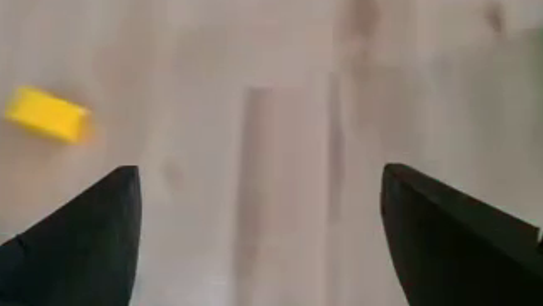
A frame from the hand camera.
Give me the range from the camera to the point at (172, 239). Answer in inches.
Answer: 10.1
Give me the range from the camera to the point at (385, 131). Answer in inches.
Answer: 10.6
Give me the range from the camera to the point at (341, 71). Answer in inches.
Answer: 11.1
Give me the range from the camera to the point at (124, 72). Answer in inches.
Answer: 11.3
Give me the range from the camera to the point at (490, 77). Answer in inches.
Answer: 10.9
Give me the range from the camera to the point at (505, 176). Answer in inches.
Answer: 10.2
